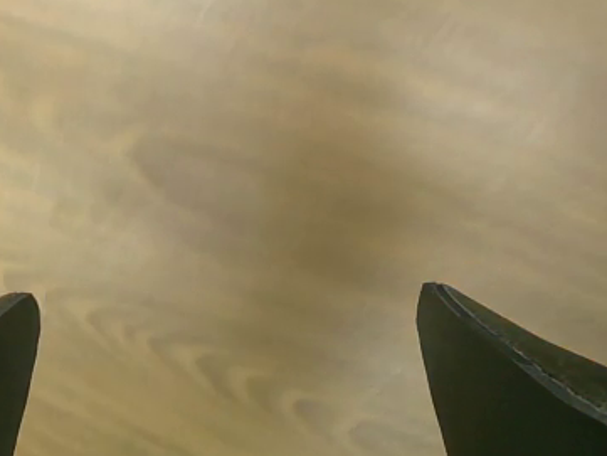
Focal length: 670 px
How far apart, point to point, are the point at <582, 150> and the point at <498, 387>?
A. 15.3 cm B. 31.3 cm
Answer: A
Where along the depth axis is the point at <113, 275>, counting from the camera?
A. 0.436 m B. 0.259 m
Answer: B
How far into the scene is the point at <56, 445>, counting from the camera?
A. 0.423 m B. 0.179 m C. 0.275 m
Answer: C
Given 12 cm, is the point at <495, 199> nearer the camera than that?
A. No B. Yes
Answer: A
